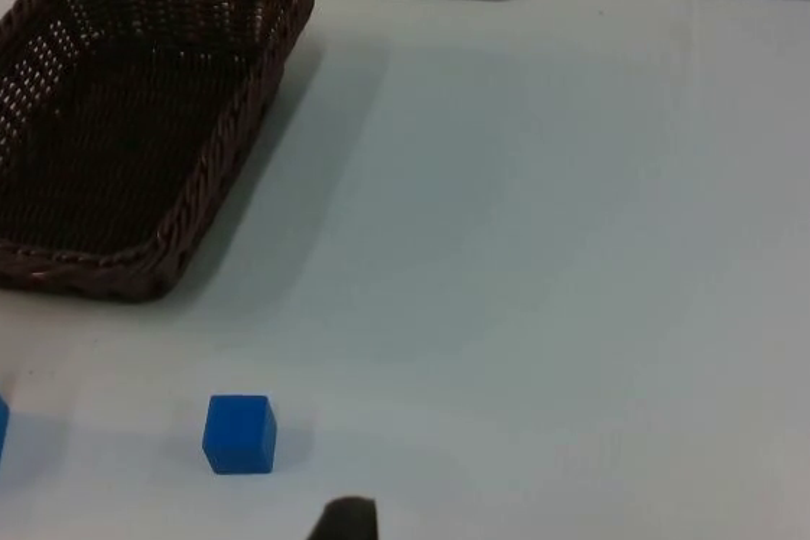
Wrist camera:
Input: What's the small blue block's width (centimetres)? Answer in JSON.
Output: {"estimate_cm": 3.8}
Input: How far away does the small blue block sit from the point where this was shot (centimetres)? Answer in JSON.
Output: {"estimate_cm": 43.1}
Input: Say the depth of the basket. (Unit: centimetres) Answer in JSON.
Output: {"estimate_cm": 52.0}
